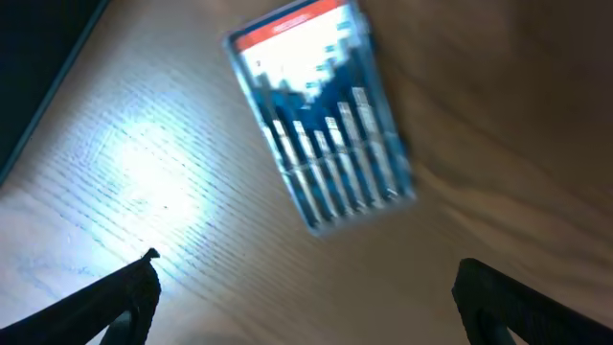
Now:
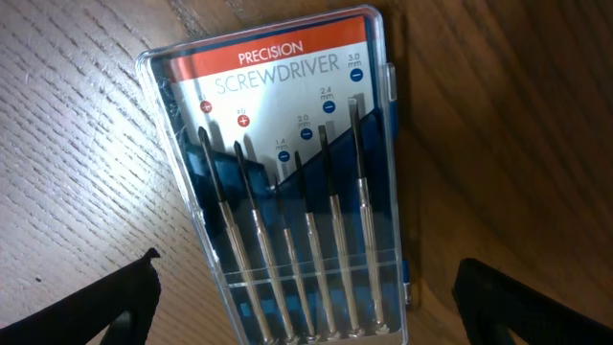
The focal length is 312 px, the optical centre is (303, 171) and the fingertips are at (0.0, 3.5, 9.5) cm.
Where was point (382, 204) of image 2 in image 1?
[372, 102]
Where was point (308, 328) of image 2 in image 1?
[344, 203]
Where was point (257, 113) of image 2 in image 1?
[288, 61]
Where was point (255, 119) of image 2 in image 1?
[287, 65]
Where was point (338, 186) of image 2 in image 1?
[346, 96]
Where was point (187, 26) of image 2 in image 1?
[241, 18]
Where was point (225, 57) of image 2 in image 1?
[266, 31]
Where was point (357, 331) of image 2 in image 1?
[379, 202]
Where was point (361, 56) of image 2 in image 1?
[342, 14]
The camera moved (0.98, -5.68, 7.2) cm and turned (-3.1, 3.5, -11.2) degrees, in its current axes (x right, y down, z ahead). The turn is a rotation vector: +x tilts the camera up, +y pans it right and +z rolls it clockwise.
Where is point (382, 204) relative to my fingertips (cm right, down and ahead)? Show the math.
Match in image 1: (372, 102)
Lens distortion: small
Corrected for the turn = (372, 102) rotated by (3.1, -3.5, 11.2) degrees = (367, 98)
Parallax in y = 98 − 204 = -106 px
Pixels from centre = 98 − 171 = -73 px
Depth = (focal length × move down − pixels from centre × move ahead) / parallax = (312 × (-5.68) − (-73) × 7.2) / (-106) = (-1772.16 − (-525.6)) / (-106) = -1246.56 / (-106) = 11.8 cm
Right of the camera = (x − centre x) × depth / focal length = (382 − 303) × 11.8 / 312 = 3.0 cm
Down from the camera = (y − centre y) × depth / focal length = (204 − 171) × 11.8 / 312 = 1.2 cm
Offset = (right, down, depth) − fingertips = (3.0, 1.2, 11.8) − (0.0, 3.5, 9.5) = (3.0, -2.3, 2.3) cm
Between the fingers? no
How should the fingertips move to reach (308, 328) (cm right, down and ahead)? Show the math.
Match in image 1: (344, 203)
Lens distortion: small
Corrected for the turn = (344, 203) rotated by (3.1, -3.5, 11.2) degrees = (319, 191)
Parallax in y = 191 − 328 = -137 px
Pixels from centre = 191 − 171 = 20 px
Depth = (focal length × move down − pixels from centre × move ahead) / parallax = (312 × (-5.68) − 20 × 7.2) / (-137) = (-1772.16 − 144) / (-137) = -1916.16 / (-137) = 14.0 cm
Right of the camera = (x − centre x) × depth / focal length = (308 − 303) × 14.0 / 312 = 0.2 cm
Down from the camera = (y − centre y) × depth / focal length = (328 − 171) × 14.0 / 312 = 7.0 cm
Offset = (right, down, depth) − fingertips = (0.2, 7.0, 14.0) − (0.0, 3.5, 9.5) = (0.2, 3.5, 4.5) cm
Between the fingers? no
